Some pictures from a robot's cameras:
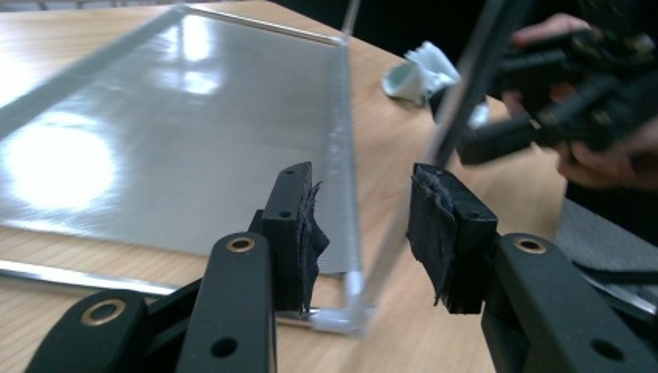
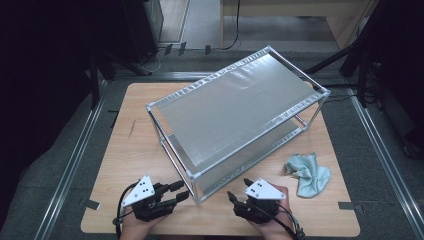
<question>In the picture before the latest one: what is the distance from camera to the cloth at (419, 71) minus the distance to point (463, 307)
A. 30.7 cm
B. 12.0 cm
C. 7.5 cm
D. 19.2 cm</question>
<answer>A. 30.7 cm</answer>
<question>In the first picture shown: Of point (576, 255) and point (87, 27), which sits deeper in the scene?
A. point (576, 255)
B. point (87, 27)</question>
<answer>A. point (576, 255)</answer>
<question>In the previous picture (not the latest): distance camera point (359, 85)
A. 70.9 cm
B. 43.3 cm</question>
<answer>B. 43.3 cm</answer>
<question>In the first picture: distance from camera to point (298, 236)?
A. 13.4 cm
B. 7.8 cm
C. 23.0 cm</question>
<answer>B. 7.8 cm</answer>
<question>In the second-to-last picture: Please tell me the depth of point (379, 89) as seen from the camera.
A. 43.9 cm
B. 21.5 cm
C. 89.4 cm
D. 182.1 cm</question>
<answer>A. 43.9 cm</answer>
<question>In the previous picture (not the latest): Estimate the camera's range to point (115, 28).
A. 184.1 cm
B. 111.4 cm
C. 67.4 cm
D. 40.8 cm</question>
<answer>D. 40.8 cm</answer>
